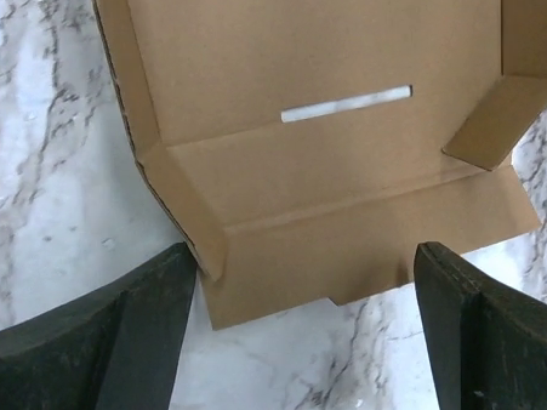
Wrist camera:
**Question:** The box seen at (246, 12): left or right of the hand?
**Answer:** left

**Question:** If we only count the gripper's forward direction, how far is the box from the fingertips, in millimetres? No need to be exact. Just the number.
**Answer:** 55

